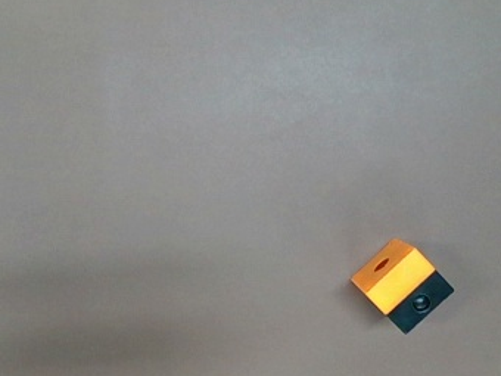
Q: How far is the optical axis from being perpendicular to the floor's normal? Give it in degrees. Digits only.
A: 85
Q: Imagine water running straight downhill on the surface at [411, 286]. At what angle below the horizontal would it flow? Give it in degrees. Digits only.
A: 1
